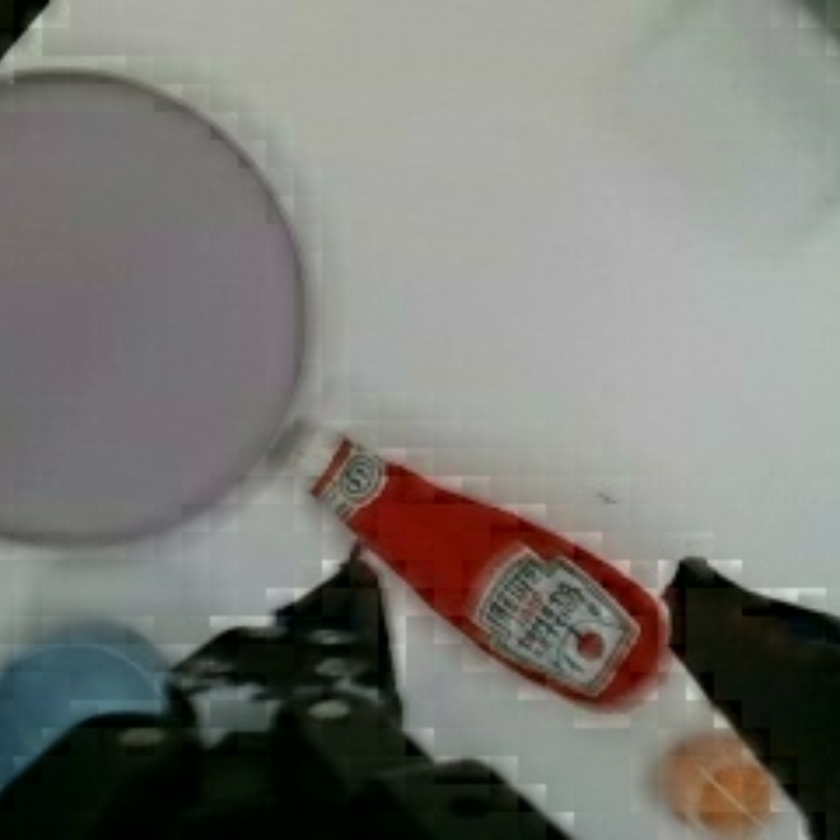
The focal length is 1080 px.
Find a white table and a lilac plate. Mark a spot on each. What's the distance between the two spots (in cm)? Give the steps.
White table: at (652, 264), depth ≈ 59.0 cm
Lilac plate: at (68, 302), depth ≈ 56.1 cm
Difference in the image plane ≈ 31.3 cm
Depth difference = 59.0 - 56.1 = 2.9 cm
Distance = √(difference in the image plane² + depth difference²) = √(31.3² + 2.9²) = 31.4 cm
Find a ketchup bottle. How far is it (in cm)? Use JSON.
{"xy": [495, 586], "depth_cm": 51.9}
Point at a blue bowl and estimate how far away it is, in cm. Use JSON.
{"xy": [57, 698], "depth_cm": 54.8}
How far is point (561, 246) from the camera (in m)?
0.587
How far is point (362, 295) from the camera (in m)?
0.579
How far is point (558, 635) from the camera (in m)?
0.511
